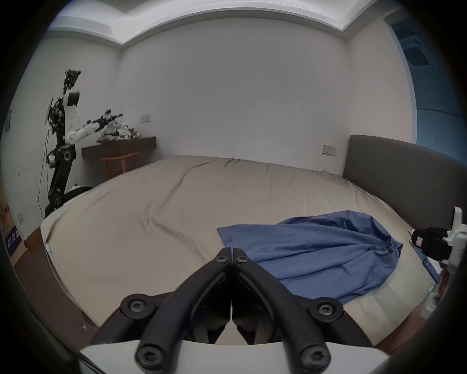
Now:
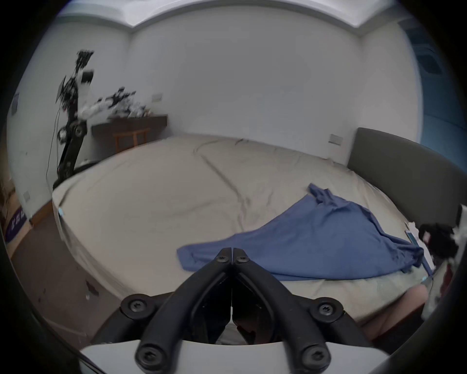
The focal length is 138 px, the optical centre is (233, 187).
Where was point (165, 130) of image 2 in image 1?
[154, 153]
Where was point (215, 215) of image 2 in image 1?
[195, 264]
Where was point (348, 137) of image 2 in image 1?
[342, 146]
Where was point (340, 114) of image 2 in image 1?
[332, 123]
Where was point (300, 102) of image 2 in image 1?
[290, 115]
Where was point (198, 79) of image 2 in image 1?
[185, 99]
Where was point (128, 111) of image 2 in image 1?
[116, 134]
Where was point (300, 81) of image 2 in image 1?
[288, 93]
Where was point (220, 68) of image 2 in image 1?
[206, 85]
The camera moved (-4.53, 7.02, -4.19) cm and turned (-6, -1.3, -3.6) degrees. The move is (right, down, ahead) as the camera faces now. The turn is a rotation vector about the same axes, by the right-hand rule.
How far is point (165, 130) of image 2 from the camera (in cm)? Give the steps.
Match in image 1: (154, 153)
Lens distortion: too large to triangulate
Estimated depth ≈ 153.8 cm
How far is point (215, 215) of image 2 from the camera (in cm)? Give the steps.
Match in image 1: (195, 264)
Lens distortion: too large to triangulate
Estimated depth ≈ 33.4 cm
